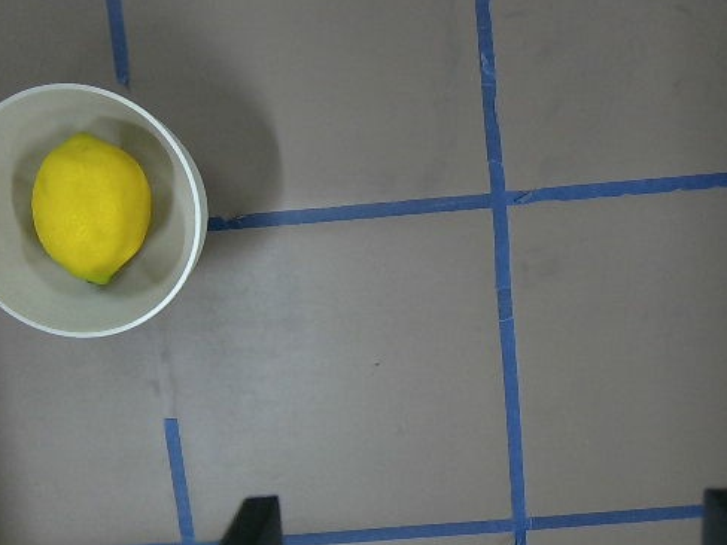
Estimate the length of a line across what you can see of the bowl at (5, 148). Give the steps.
Physical size ~ 15.0 cm
Edges: (81, 85), (81, 337)
Size in the image = 337 - 85 = 252 px
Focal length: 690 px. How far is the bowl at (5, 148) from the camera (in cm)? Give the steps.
Depth = focal length * physical size / size in the image = 690 * 15.0 / 252 = 41.1 cm
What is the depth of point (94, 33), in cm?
46.3
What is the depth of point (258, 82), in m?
0.466
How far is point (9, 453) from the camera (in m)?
0.509
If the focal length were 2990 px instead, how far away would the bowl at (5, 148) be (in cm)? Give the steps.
Depth = focal length * physical size / size in the image = 2990 * 15.0 / 252 = 178.0 cm
